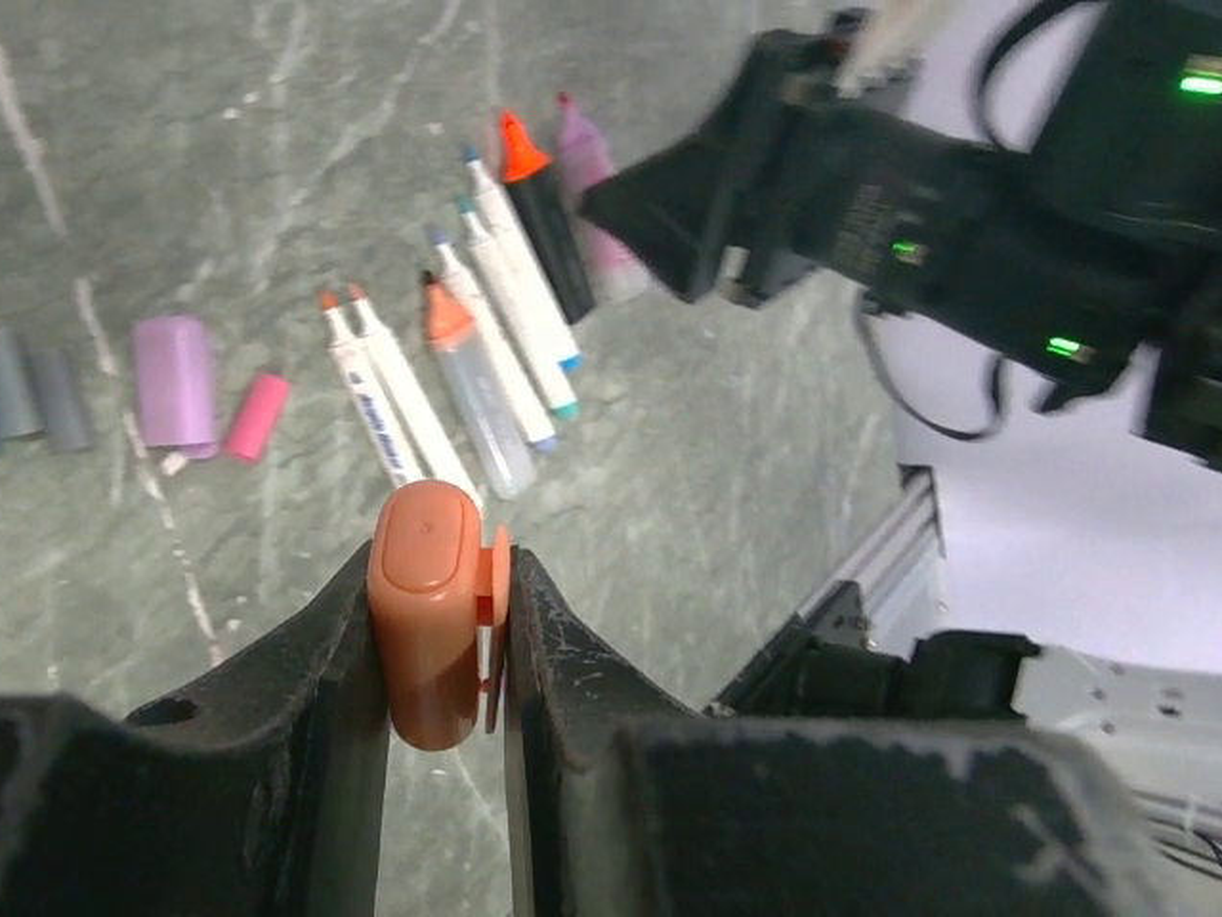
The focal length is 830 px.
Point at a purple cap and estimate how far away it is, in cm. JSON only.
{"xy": [172, 354], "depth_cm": 25.1}
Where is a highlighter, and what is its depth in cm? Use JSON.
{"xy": [527, 163], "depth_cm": 36.8}
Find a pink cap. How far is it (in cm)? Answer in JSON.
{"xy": [268, 392], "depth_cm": 28.4}
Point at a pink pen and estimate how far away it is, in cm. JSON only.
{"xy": [583, 148], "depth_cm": 40.9}
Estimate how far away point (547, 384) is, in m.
0.384
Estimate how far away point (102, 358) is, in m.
0.255
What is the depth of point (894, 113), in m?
0.299
